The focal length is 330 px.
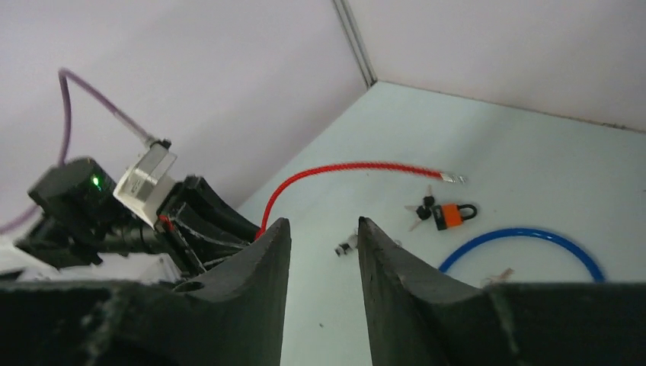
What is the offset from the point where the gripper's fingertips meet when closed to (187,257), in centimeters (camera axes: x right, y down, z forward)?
(-14.5, 6.0, 19.4)

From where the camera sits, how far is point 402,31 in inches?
31.13

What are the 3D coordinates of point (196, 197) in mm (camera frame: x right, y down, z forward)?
(-136, 14, 345)

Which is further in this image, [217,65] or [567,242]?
[217,65]

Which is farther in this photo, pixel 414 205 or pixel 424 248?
pixel 414 205

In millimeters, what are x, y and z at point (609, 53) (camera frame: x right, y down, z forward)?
(438, -202, 502)

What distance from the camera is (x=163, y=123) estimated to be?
29.42 inches

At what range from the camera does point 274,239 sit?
10.9 centimetres

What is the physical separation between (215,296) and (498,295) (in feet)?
0.158

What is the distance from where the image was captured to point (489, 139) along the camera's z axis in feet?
2.165

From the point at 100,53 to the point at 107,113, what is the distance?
0.386ft

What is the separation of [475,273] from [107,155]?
0.759 metres

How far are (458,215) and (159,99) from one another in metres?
0.664

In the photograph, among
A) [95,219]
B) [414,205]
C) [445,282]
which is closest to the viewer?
[445,282]

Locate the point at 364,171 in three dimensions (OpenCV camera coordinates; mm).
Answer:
(89, -28, 754)

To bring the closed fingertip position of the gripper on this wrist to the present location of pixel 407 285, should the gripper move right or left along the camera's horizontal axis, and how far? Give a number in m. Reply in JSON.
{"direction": "right", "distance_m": 0.018}

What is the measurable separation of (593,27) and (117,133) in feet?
2.919

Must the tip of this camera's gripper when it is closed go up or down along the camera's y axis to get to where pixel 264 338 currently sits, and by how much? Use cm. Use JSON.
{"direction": "down", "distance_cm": 2.2}

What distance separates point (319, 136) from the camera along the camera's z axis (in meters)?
0.929

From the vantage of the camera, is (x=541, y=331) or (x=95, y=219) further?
(x=95, y=219)

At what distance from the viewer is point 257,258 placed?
0.094 m

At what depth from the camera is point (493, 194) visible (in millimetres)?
576

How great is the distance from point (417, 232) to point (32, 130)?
0.747 meters

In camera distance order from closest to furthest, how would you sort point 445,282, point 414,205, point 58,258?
point 445,282
point 58,258
point 414,205

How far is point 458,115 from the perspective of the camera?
0.745m

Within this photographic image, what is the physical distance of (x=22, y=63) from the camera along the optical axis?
0.576 m

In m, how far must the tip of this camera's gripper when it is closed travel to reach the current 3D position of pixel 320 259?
0.511
